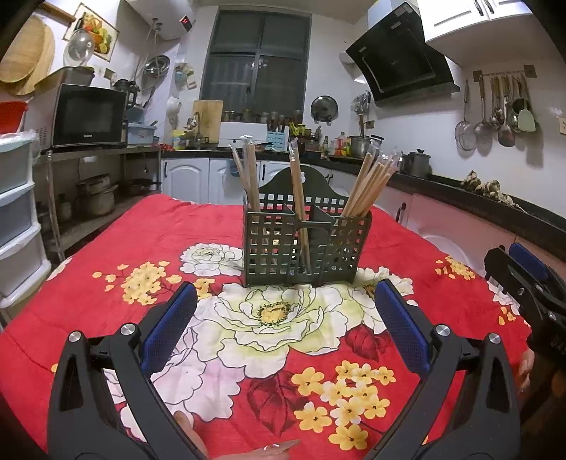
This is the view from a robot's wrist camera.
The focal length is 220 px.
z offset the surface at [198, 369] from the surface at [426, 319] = 3.0 inches
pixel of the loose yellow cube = Loose yellow cube not found
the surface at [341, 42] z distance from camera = 72.3 inches
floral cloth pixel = [142, 234]
